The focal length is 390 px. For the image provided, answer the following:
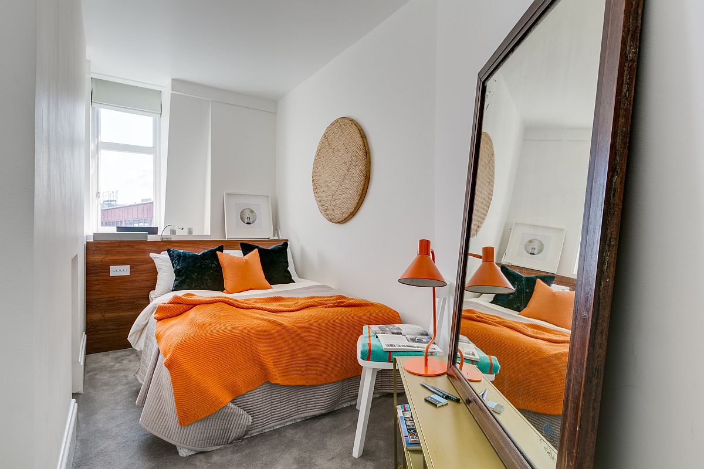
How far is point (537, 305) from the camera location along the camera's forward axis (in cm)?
86

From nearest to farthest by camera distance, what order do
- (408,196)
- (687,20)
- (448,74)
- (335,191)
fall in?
(687,20) → (448,74) → (408,196) → (335,191)

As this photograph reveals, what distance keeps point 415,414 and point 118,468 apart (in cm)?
149

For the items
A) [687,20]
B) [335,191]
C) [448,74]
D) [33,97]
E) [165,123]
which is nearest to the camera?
[687,20]

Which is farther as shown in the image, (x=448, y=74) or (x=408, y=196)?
(x=408, y=196)

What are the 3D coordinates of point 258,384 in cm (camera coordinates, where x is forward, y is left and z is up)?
(206, 50, -80)

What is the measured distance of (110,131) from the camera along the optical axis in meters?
4.06

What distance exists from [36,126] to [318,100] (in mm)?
2921

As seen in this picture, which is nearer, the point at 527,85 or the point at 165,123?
the point at 527,85

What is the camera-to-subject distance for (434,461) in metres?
0.87

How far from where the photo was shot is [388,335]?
1.95 m

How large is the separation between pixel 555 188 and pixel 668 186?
23cm

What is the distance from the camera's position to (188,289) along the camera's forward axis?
324 cm

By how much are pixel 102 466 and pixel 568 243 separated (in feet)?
6.94

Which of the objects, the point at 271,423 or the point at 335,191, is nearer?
the point at 271,423

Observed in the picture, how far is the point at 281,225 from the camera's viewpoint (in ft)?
14.6

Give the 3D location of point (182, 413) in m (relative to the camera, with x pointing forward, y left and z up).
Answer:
(1.81, 0.79, -0.83)

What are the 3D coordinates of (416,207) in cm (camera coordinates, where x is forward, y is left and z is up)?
(250, -42, 17)

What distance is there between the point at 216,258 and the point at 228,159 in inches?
52.8

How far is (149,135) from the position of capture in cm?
428

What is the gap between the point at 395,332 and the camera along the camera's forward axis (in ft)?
6.62

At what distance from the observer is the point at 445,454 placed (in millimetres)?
911

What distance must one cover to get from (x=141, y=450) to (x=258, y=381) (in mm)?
621
